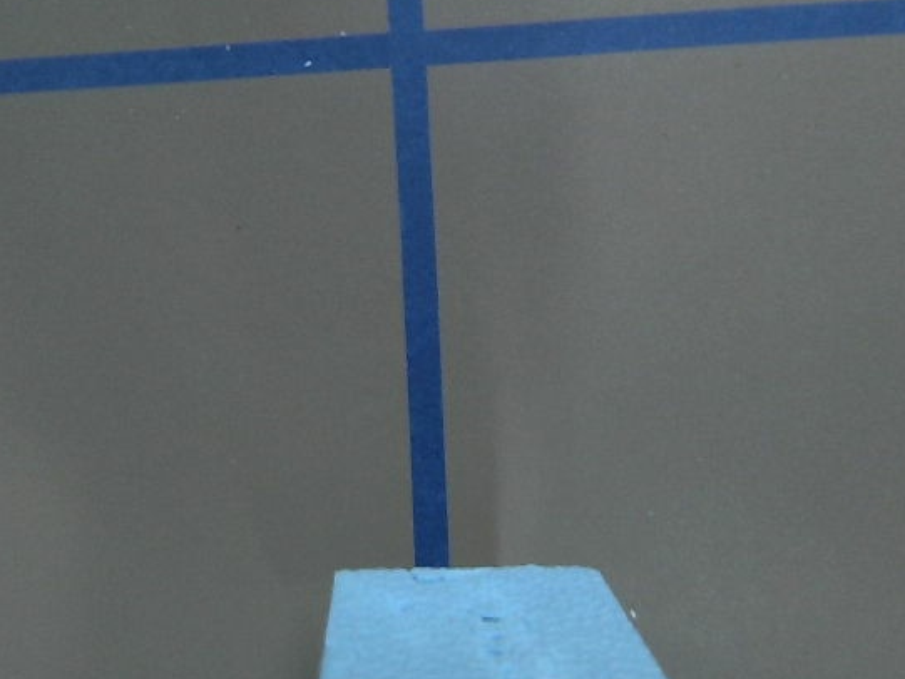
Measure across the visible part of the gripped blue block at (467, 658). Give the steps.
Real size ~ 6.2 cm
Edge pixels: (323, 658), (653, 658)
Size in the image = 653 - 323 = 330 px
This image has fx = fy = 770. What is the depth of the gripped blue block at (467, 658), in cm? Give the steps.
Distance from the camera = focal length * real size / size in the image = 770 * 6.2 / 330 = 14.5 cm
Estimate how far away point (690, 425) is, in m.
0.220
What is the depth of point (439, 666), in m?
0.141
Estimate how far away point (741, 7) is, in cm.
21.6
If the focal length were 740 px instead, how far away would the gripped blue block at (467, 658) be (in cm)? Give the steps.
Distance from the camera = focal length * real size / size in the image = 740 * 6.2 / 330 = 13.9 cm
